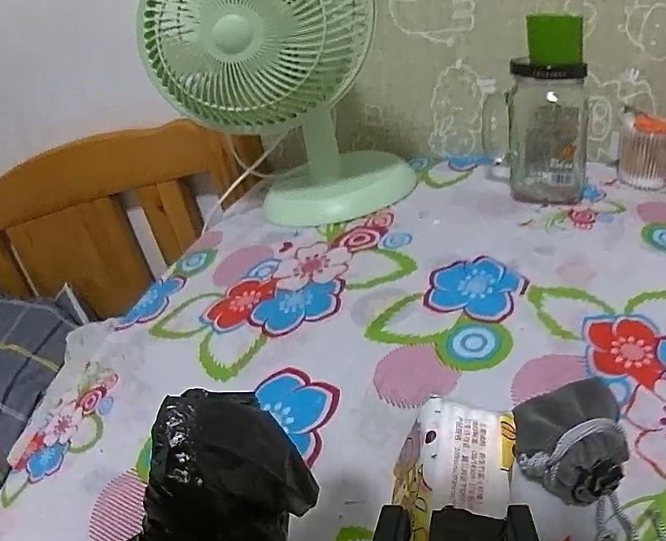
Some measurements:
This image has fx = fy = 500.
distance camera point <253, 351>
roughly 35.6 centimetres

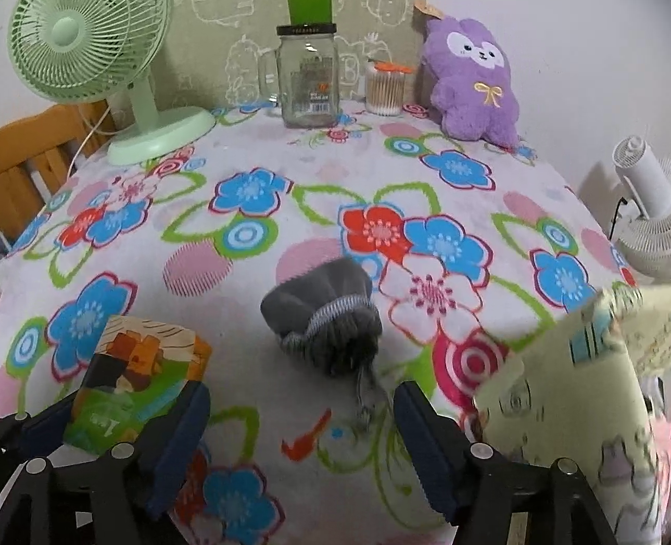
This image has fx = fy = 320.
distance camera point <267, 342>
roughly 17.3 centimetres

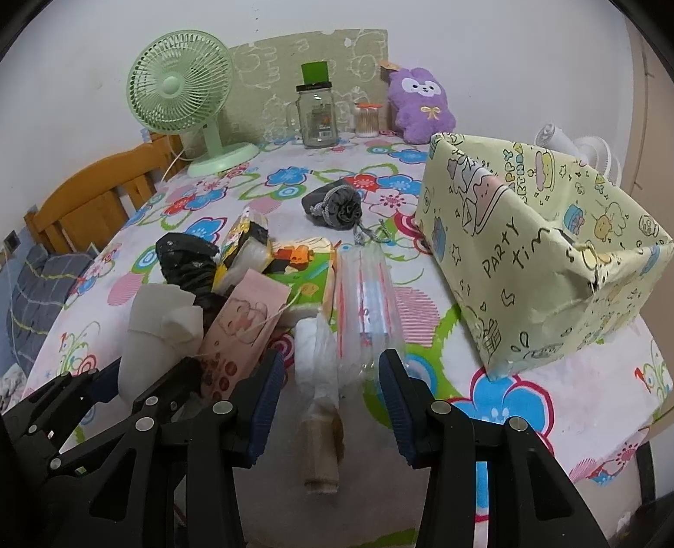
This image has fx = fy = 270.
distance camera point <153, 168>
roughly 58.0 centimetres

